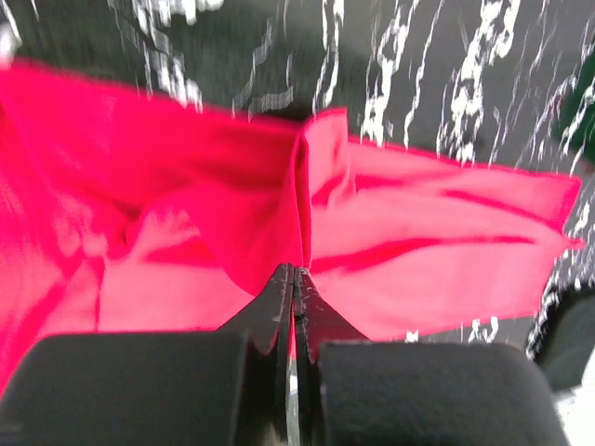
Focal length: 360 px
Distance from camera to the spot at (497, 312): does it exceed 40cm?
Yes.
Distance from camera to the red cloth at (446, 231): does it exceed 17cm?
Yes.
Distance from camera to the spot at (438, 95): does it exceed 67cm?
No.
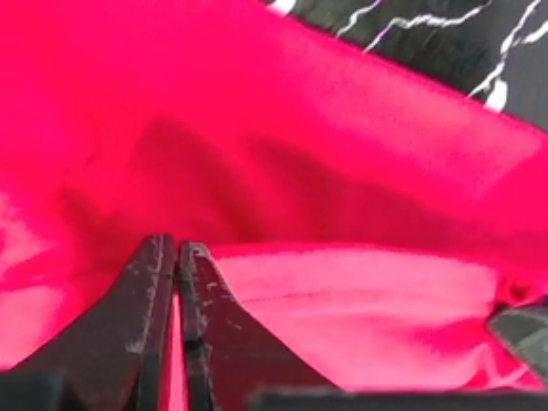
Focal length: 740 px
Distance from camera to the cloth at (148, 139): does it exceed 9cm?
Yes.
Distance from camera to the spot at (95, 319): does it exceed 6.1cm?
Yes.
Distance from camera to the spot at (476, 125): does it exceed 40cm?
No.
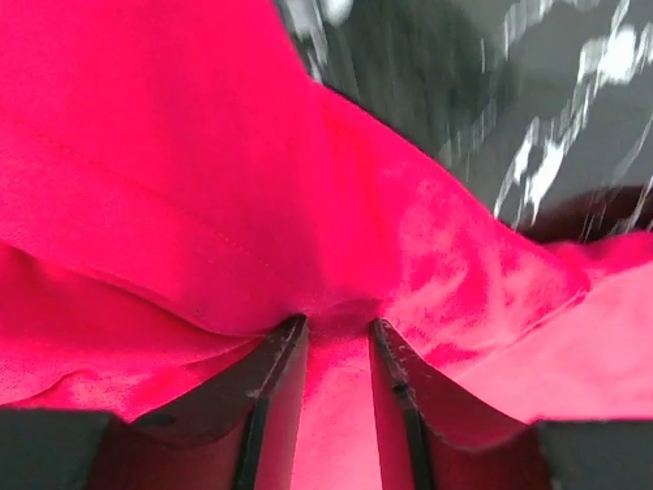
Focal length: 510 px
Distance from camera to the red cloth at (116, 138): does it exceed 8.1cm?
Yes.
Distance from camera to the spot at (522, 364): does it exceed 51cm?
No.
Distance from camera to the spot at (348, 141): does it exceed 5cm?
Yes.
